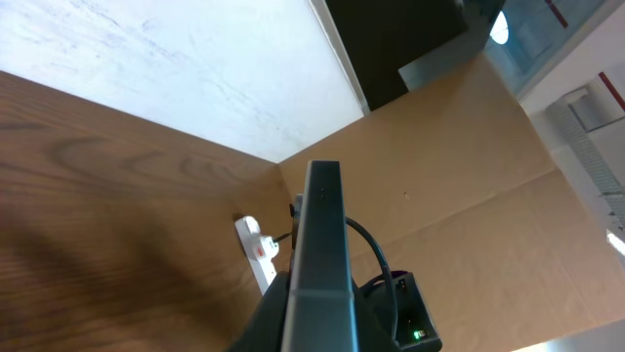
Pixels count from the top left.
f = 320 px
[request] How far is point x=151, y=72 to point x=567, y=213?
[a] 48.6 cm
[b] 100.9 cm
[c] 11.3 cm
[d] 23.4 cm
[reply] b
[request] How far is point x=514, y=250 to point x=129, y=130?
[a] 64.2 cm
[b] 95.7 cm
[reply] b
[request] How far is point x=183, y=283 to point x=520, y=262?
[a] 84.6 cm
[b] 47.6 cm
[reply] a
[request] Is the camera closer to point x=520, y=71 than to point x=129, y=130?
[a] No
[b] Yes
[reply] a
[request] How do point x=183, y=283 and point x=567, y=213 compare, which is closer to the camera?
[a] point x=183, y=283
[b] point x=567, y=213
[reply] a
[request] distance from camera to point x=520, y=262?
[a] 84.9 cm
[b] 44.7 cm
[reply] a
